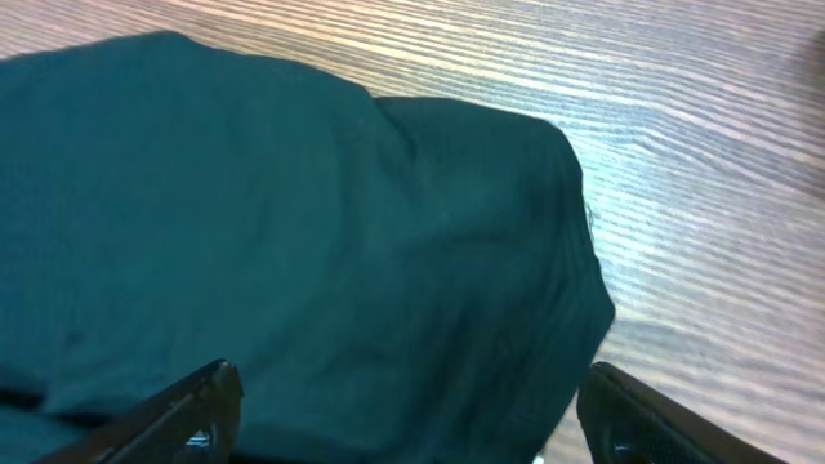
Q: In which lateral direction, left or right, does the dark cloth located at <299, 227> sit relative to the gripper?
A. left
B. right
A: A.
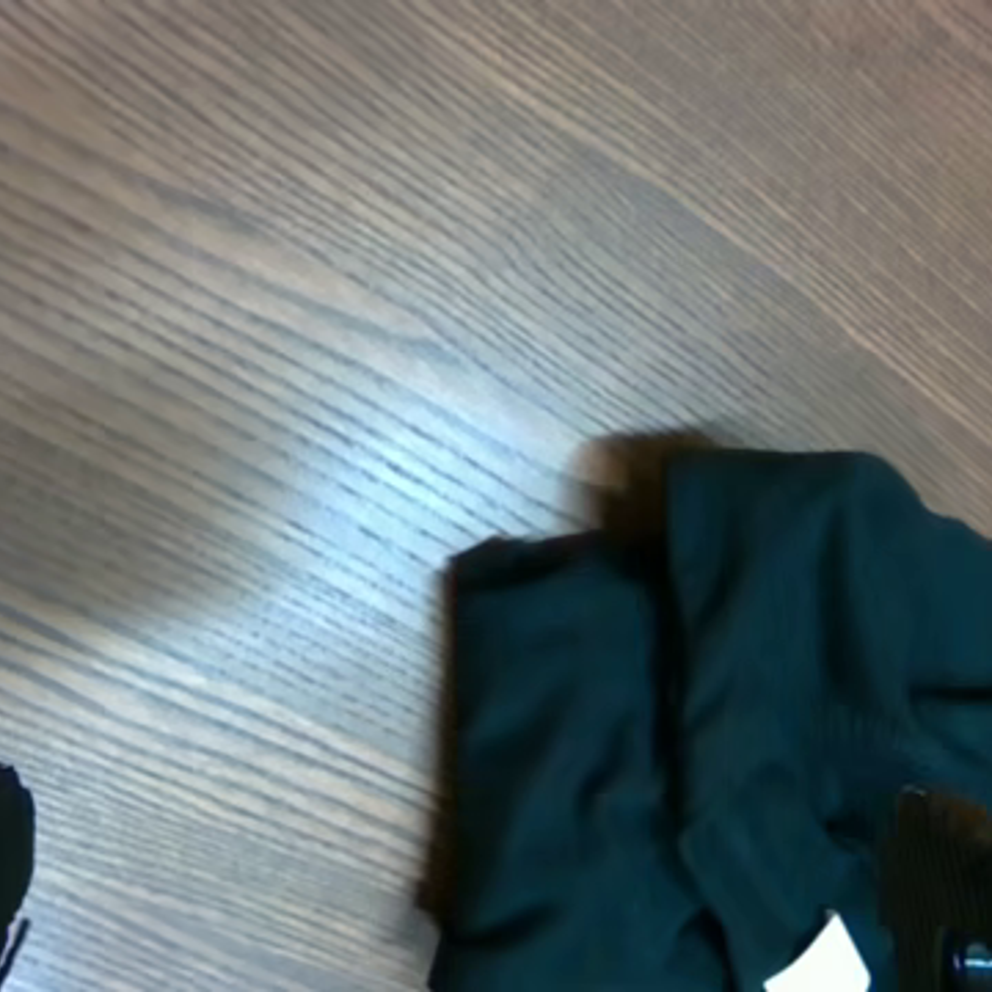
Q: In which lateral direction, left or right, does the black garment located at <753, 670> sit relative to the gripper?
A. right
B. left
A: A.
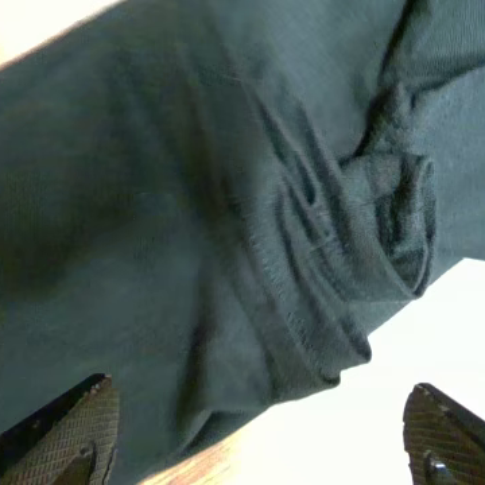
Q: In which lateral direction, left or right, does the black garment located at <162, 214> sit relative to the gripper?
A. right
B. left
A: B.
